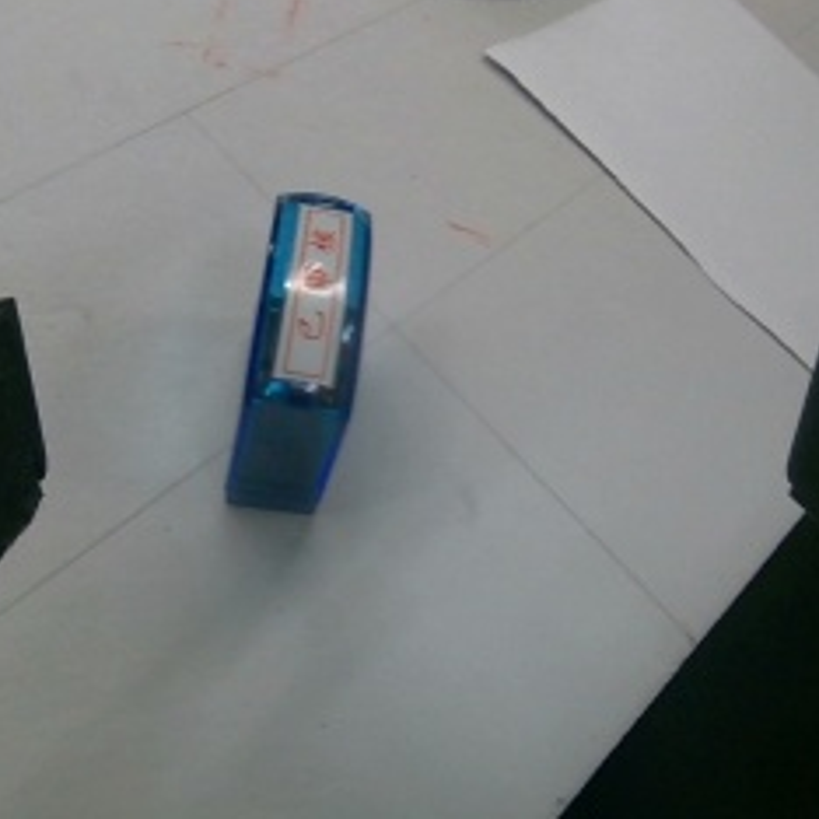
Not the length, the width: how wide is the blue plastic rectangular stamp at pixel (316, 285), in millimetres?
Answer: 18 mm
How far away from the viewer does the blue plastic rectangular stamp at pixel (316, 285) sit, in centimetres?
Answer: 13.5 cm
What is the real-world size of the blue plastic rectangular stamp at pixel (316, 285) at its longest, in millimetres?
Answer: 68 mm
